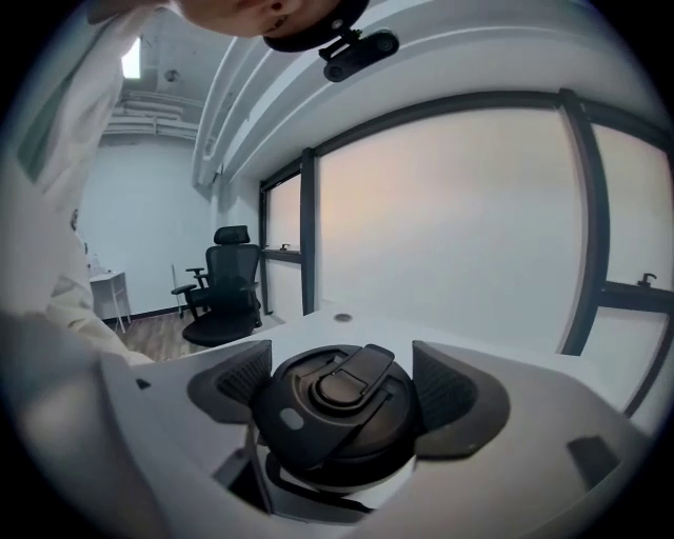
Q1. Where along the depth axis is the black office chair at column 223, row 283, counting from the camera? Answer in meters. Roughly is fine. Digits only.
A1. 1.3

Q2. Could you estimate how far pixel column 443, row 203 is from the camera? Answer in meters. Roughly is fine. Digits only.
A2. 0.7

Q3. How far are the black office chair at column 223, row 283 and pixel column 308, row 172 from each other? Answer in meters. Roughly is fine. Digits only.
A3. 1.3

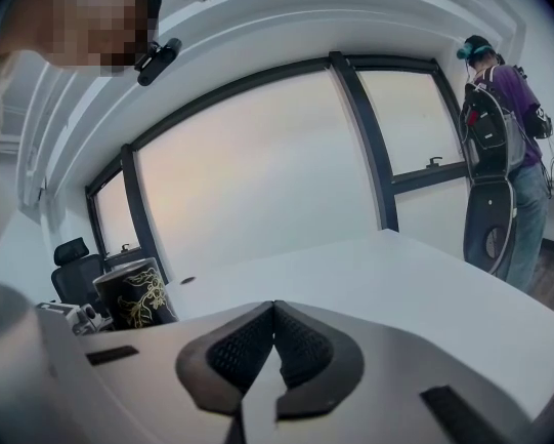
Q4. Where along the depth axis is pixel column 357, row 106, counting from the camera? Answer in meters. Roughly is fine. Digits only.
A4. 0.7

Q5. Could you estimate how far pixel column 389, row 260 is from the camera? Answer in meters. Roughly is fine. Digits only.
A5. 0.3

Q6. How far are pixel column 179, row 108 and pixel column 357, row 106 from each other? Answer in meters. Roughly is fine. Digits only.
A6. 1.2

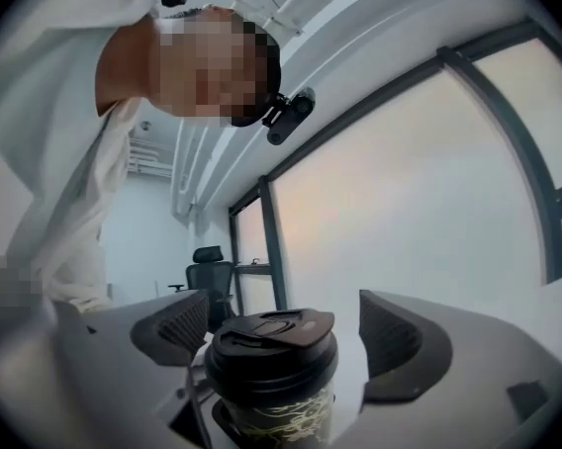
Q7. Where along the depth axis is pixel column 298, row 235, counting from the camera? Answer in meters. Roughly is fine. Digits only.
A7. 1.2

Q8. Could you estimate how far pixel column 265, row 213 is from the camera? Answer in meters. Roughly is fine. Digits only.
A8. 1.5

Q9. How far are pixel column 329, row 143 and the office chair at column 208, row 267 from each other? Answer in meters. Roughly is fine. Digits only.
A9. 1.6

